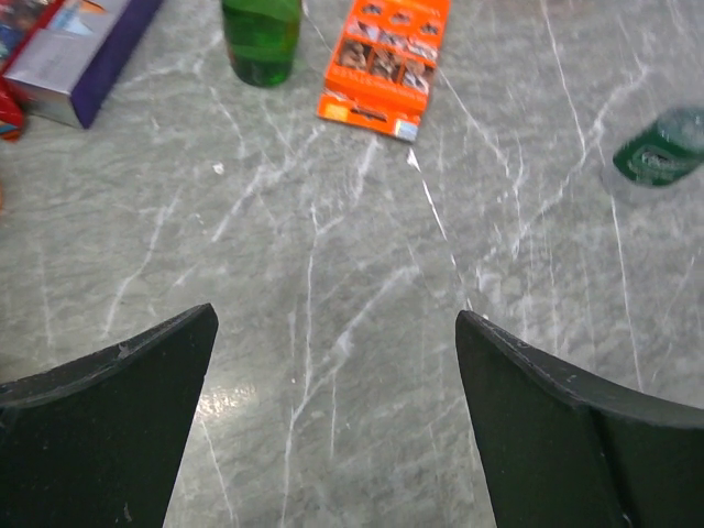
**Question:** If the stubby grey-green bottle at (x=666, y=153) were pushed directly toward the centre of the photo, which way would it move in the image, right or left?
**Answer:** Left

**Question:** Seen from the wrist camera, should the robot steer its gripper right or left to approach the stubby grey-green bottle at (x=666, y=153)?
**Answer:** Right

